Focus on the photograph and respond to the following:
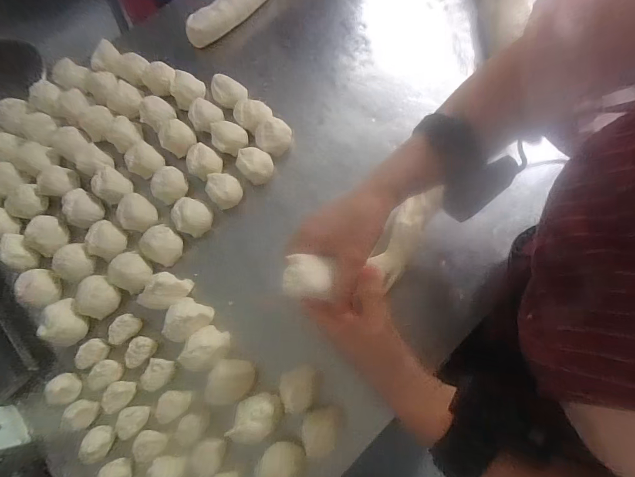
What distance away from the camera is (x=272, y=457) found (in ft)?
1.18

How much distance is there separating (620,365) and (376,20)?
25.08 inches

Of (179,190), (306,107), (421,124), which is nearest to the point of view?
(421,124)

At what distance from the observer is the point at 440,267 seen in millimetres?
446

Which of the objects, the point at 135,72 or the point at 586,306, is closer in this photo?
the point at 586,306

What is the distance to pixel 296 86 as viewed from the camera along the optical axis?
557mm

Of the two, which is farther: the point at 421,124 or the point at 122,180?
the point at 122,180

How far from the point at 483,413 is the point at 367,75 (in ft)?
1.66

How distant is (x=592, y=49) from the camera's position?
0.764ft

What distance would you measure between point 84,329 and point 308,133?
0.41 m

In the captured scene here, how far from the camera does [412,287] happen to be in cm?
43.9

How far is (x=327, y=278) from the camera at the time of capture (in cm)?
31.2

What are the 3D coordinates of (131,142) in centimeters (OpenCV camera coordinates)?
(-28.8, -14.8, 52.6)

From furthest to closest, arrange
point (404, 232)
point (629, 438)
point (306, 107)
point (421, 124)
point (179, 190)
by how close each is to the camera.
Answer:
point (306, 107)
point (179, 190)
point (404, 232)
point (421, 124)
point (629, 438)

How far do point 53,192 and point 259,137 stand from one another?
32.4 centimetres

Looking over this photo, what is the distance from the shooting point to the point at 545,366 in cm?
21.4

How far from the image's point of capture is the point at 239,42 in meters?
0.62

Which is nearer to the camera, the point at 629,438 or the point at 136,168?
the point at 629,438

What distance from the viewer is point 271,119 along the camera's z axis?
50.5 centimetres

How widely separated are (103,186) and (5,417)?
304 millimetres

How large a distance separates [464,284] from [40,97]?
719 millimetres

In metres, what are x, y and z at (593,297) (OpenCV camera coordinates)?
(0.156, 0.033, 0.192)

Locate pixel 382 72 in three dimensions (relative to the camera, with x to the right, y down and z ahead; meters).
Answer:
(0.109, -0.280, 0.573)
